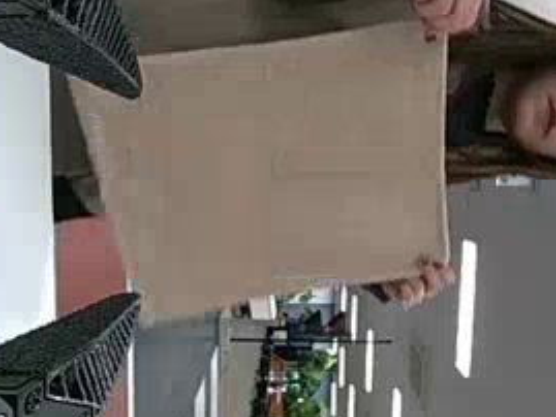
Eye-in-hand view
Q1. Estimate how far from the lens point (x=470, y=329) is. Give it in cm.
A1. 398.5

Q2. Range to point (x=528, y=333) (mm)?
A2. 2974

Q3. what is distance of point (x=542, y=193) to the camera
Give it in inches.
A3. 110.9

